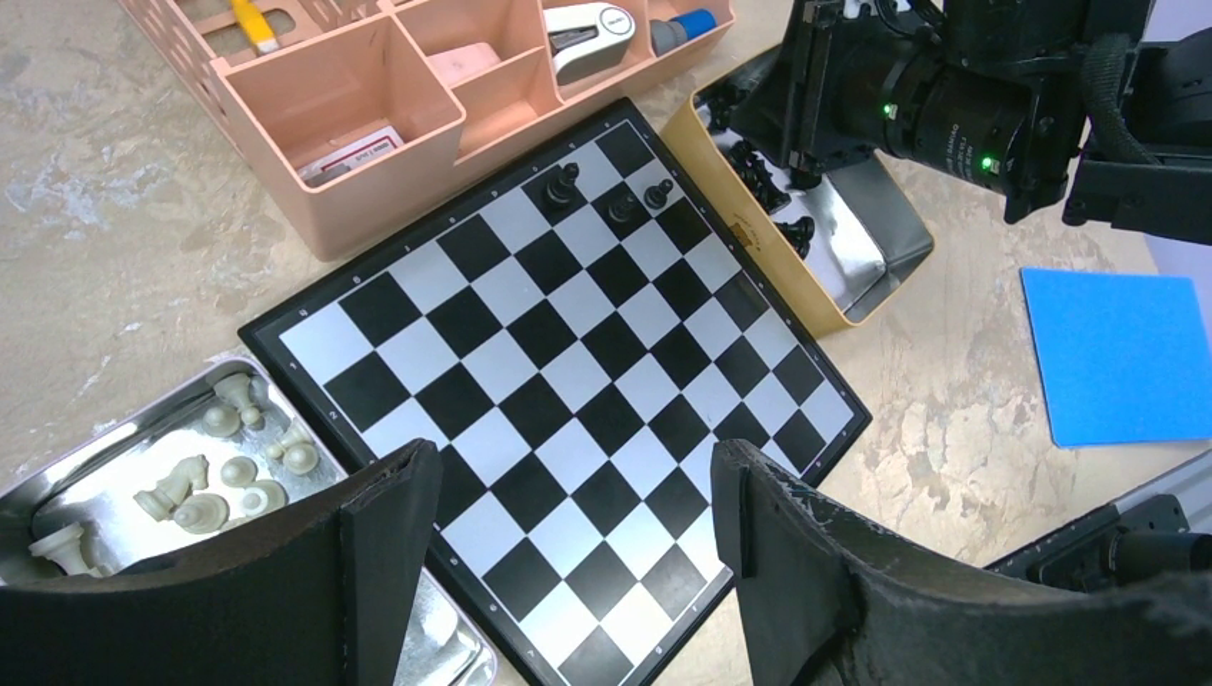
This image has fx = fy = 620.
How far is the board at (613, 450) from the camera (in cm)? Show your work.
Physical size ≈ 27.9 cm
Edges: (431, 213), (723, 593)
Size in the image = √((723 − 431)² + (593 − 213)²) = 479 px
Distance from the camera = focal length × physical size / size in the image = 620 × 27.9 / 479 = 36.1 cm
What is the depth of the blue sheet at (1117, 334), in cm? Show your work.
Physical size ≈ 16.2 cm
Edges: (1114, 275), (1124, 442)
Size in the image = √((1124 − 1114)² + (442 − 275)²) = 167 px
Distance from the camera = focal length × physical size / size in the image = 620 × 16.2 / 167 = 60.1 cm
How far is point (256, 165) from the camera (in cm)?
31.0
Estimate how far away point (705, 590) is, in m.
0.36
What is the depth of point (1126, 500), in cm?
53.4
